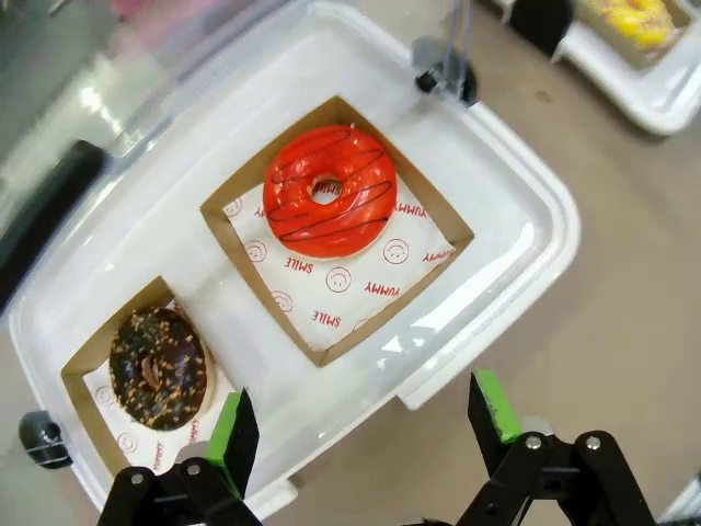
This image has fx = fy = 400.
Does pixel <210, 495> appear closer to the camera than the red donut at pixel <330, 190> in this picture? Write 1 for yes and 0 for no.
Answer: 1
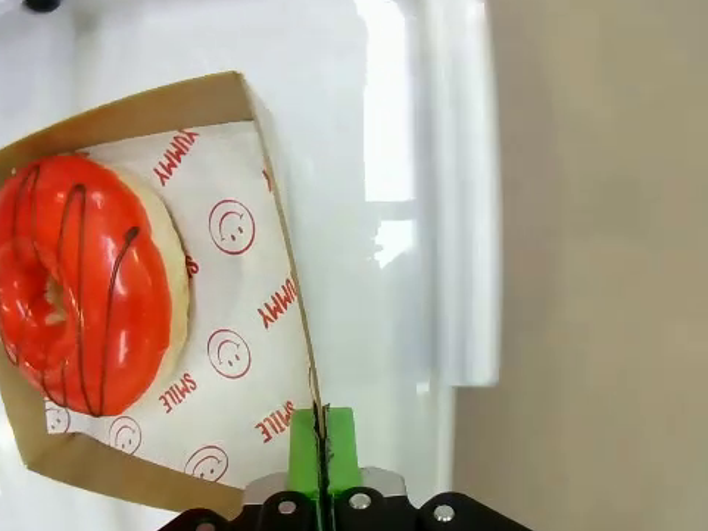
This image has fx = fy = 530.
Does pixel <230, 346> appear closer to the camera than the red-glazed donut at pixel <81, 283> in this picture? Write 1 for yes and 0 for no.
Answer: 0
